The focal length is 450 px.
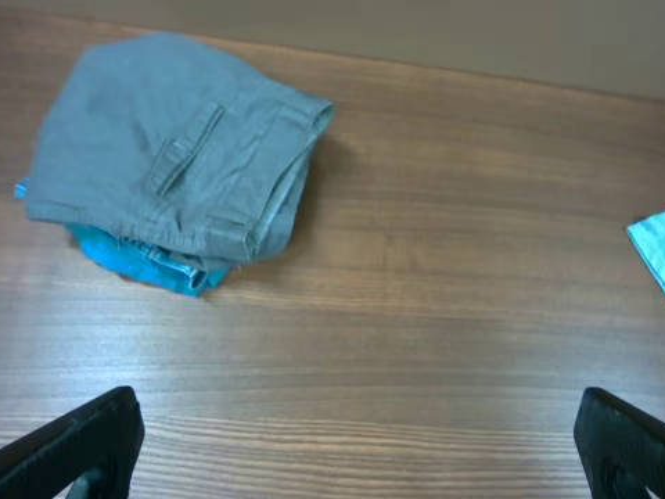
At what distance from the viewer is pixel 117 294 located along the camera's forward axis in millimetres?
494

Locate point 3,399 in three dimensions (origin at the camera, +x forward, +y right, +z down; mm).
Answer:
(446, -312, 143)

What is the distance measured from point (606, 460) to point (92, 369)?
48.7 centimetres

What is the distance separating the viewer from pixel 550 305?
542 mm

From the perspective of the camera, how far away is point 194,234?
1.445 feet

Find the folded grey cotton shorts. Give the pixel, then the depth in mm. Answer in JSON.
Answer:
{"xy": [175, 165], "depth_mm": 473}

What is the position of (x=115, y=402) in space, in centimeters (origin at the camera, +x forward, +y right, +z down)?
(8.9, -4.1, 2.9)

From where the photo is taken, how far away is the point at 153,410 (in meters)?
0.455

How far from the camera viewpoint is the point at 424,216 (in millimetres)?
570

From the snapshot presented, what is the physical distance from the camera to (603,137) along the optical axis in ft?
2.148

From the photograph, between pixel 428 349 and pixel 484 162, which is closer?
pixel 428 349

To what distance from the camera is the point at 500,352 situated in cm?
51.3

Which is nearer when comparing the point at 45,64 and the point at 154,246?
the point at 154,246

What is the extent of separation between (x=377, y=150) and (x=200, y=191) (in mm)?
246

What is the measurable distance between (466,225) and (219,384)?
0.350 metres

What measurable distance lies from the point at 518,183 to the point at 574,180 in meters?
0.089

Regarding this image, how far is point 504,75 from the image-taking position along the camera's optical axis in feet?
2.216
